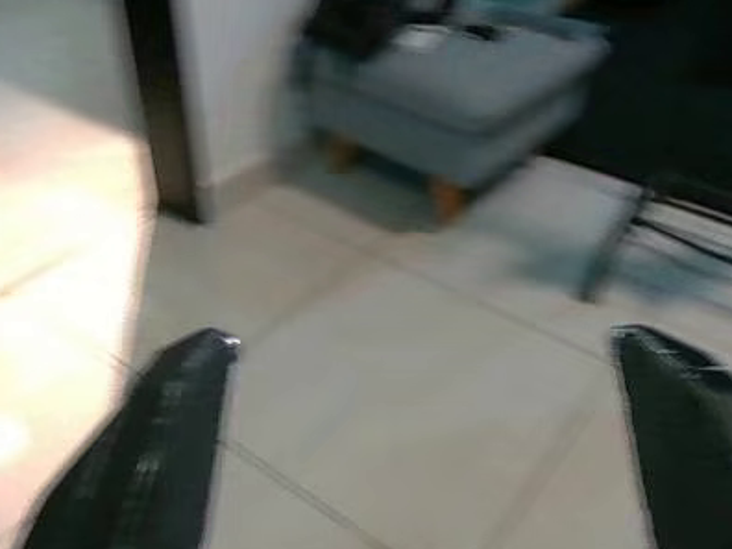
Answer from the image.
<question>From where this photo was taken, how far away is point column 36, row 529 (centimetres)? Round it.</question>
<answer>Maybe 7 cm.</answer>
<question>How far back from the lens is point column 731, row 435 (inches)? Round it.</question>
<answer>Around 3 in.</answer>
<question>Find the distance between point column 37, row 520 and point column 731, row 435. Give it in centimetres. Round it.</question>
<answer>It comes to 7 cm.</answer>
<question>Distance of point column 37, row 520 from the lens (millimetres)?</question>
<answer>I'd estimate 72 mm.</answer>
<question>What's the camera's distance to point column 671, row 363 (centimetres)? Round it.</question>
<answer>I'd say 10 cm.</answer>
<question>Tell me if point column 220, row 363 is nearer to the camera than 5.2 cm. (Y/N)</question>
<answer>N</answer>
